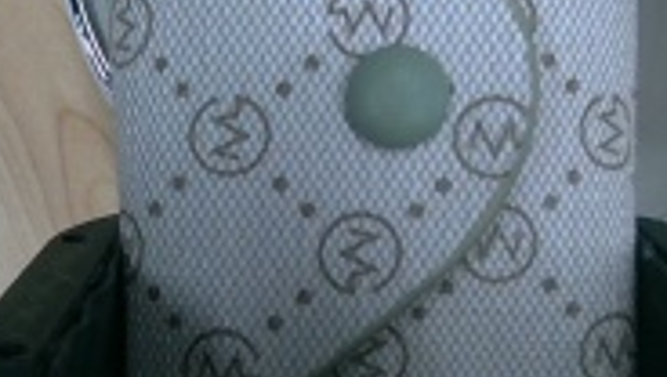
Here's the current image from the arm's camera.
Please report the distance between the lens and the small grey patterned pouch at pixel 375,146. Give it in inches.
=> 3.2 in
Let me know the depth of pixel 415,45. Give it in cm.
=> 8.0 cm
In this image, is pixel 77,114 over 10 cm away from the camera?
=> Yes
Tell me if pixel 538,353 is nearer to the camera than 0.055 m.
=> No
